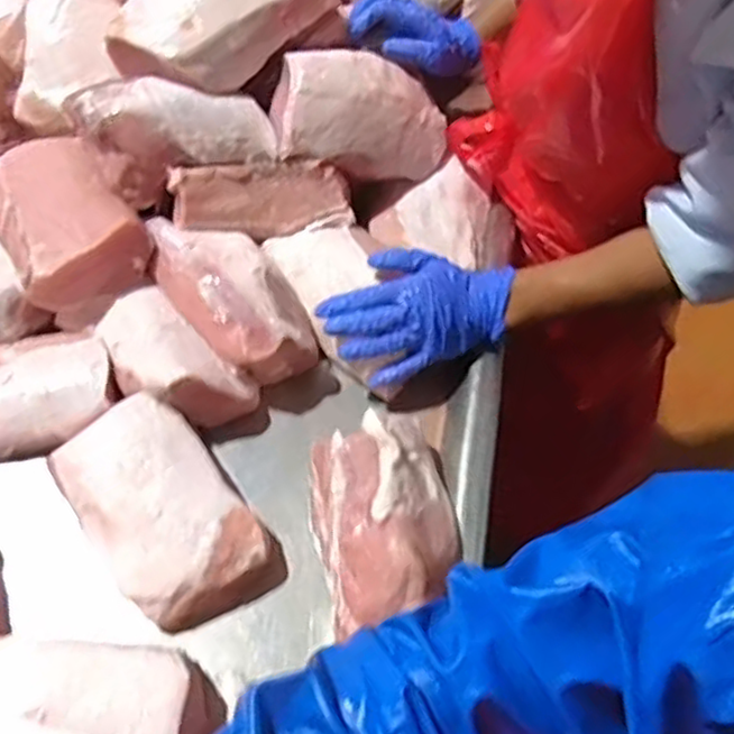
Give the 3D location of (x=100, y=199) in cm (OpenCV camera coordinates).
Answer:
(-23.4, -14.8, 66.0)

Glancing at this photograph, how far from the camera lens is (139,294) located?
66.5cm

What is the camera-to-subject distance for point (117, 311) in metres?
0.656

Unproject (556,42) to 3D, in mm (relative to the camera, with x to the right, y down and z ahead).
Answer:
(144, -247, 570)

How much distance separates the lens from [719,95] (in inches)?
20.51

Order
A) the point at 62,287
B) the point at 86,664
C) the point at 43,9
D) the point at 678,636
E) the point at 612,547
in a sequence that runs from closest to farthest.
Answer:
1. the point at 678,636
2. the point at 612,547
3. the point at 86,664
4. the point at 62,287
5. the point at 43,9

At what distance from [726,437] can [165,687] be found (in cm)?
145.2

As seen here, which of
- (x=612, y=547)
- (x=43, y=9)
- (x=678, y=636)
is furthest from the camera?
(x=43, y=9)

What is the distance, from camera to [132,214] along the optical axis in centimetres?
67.9

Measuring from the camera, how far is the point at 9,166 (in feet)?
2.229

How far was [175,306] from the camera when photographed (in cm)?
66.6

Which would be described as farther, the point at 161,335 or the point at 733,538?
the point at 161,335

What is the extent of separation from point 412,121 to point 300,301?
0.704 ft

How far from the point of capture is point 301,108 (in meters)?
0.688

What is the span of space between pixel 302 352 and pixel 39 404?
0.220 meters

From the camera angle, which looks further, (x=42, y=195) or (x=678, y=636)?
(x=42, y=195)

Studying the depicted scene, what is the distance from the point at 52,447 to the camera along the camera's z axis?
2.038 feet

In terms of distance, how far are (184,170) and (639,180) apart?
1.297ft

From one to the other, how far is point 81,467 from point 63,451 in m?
0.026

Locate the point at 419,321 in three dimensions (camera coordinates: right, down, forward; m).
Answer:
(0.045, -0.039, 0.641)

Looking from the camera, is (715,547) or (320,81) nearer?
(715,547)

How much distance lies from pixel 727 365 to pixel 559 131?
1.217 meters

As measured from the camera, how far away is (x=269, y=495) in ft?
2.084
